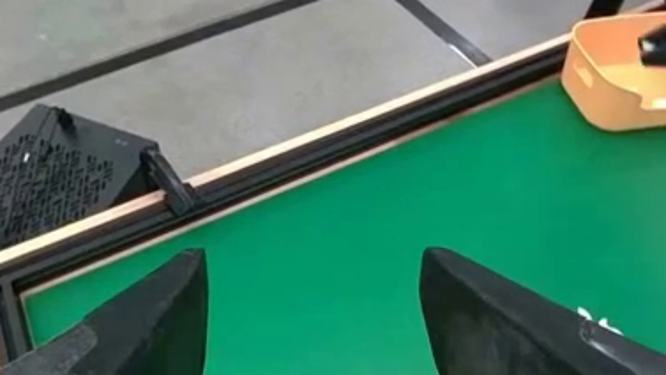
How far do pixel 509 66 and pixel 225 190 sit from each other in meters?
0.327

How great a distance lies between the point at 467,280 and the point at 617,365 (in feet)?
0.090

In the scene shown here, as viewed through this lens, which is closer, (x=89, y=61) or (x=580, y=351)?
(x=580, y=351)

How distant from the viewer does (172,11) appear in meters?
2.027

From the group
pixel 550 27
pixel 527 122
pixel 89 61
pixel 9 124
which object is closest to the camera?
pixel 527 122

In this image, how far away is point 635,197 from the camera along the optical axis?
1.738ft

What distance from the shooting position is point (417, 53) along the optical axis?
198.1cm

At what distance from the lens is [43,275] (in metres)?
0.416

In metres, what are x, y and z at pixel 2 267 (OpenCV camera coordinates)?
(-0.253, 0.062, 0.411)

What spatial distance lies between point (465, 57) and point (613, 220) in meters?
1.539

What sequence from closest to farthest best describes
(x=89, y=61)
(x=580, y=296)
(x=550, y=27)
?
(x=580, y=296)
(x=89, y=61)
(x=550, y=27)

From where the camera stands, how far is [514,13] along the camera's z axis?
7.164ft

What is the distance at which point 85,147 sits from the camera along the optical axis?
0.851m

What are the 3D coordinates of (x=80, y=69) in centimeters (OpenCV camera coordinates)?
(-83.2, -38.7, 178.9)

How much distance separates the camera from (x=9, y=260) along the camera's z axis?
414 millimetres

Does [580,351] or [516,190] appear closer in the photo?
[580,351]

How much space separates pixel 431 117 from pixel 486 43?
160.8 centimetres

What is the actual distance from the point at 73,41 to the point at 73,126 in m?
1.180

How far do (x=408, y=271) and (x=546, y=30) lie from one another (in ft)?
6.271

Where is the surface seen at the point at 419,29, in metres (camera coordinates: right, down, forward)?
(0.300, -0.561, 2.070)

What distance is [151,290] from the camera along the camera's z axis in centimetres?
8.3

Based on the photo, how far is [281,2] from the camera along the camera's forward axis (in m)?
2.109

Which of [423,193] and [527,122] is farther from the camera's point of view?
[527,122]
